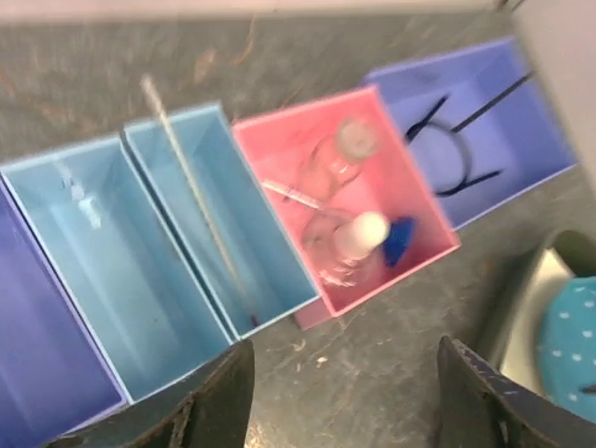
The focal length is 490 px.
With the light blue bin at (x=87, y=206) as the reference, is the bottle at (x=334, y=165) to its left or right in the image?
right
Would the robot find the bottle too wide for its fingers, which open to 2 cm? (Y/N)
Y
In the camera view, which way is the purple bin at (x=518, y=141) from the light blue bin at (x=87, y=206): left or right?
right
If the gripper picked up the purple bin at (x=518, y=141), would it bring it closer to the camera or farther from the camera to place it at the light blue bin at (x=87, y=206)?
closer
